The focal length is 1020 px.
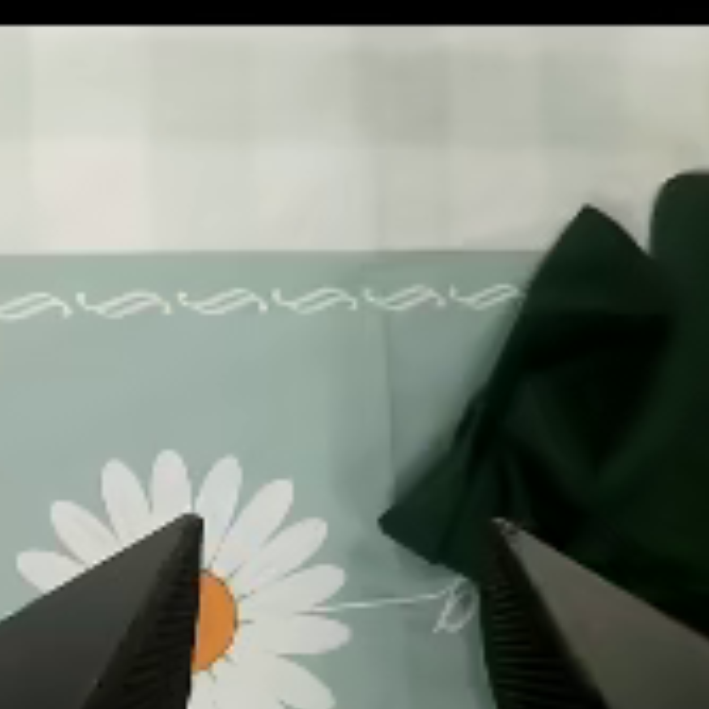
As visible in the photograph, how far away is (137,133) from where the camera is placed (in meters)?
0.371

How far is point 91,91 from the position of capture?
367 mm

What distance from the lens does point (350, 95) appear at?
0.393 m

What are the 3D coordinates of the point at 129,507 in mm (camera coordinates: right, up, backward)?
(-79, -53, -355)

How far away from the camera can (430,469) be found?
38.6 cm

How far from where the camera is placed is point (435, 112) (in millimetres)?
402

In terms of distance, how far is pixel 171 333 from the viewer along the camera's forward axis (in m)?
0.366

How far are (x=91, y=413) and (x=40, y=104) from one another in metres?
0.110

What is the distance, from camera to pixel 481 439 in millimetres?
388

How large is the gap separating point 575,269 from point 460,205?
5.2 cm

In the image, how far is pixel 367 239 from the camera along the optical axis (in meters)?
0.389

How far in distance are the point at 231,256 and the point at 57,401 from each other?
8.1 centimetres

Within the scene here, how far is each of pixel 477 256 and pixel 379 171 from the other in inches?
1.98

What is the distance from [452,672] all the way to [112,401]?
16.1 cm

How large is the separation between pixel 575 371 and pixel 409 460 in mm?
76

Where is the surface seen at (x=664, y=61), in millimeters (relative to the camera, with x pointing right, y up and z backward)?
(130, 123, -431)

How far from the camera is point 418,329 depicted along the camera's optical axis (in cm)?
39.1

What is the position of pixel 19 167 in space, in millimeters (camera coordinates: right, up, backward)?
(-117, 65, -358)
